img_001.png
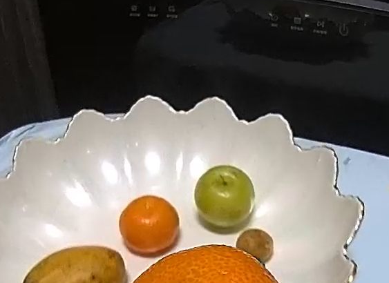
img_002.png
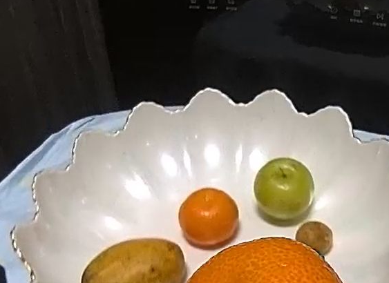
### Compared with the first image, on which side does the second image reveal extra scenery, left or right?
left

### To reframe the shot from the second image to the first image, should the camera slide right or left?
right

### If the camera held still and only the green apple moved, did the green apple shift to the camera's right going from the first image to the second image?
yes

